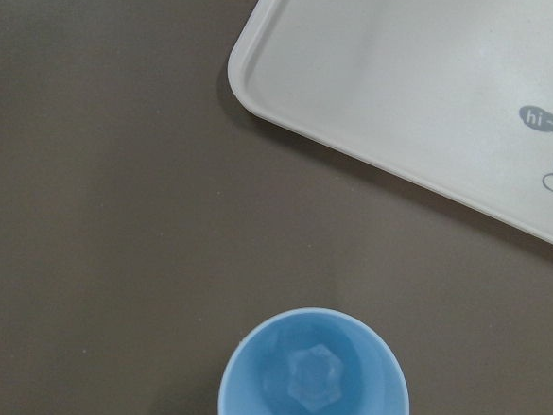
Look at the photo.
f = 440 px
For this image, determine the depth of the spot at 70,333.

26.4 centimetres

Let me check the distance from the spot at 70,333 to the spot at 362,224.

18.9 centimetres

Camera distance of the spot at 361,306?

26.6 centimetres

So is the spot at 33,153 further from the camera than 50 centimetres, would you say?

nope

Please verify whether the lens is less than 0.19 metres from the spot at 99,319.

nope

